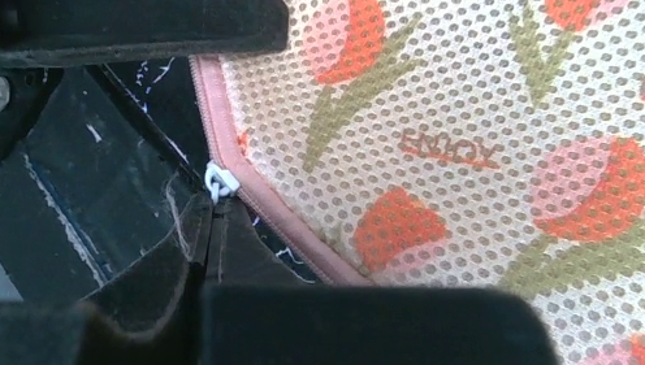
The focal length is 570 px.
Let me check the distance from the spot at pixel (40, 121) to the spot at pixel (526, 5). (Unit: m) Round it. Digits only.
0.24
Give me the direct distance from the spot at pixel (464, 20) to the spot at pixel (540, 218). (Unit: m) Round it. Digits only.
0.05
Depth of the spot at pixel (526, 5) from the viewer in m? Round it. Digits only.
0.14
